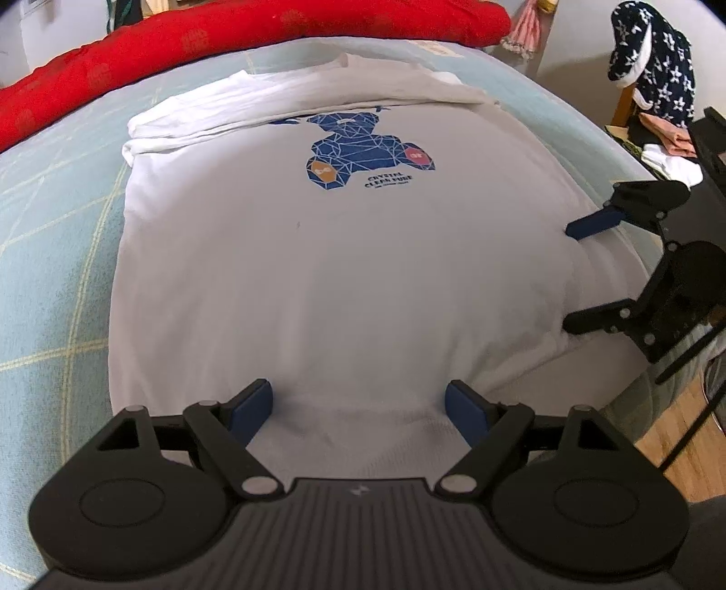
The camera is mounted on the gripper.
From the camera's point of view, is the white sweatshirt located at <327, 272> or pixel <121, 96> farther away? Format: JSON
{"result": "pixel <121, 96>"}

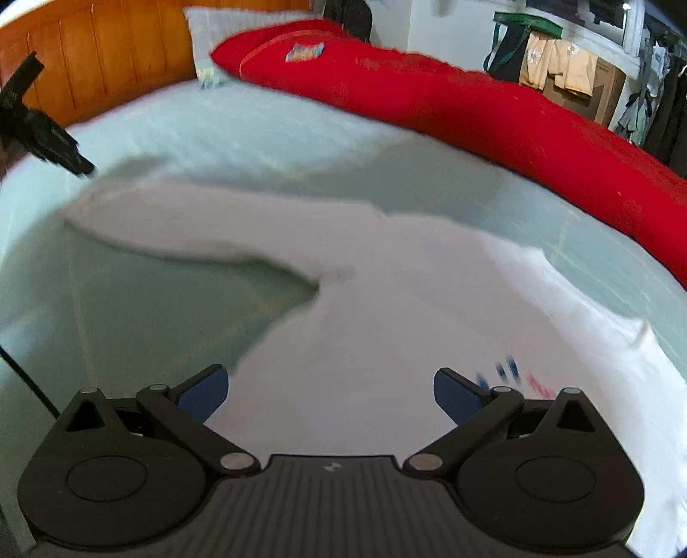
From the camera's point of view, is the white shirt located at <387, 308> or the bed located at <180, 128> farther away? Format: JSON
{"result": "bed"}

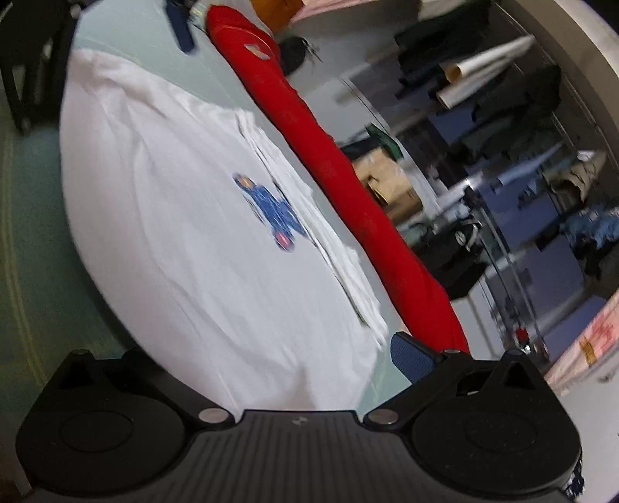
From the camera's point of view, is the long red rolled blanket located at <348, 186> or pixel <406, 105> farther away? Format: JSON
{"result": "pixel <406, 105>"}

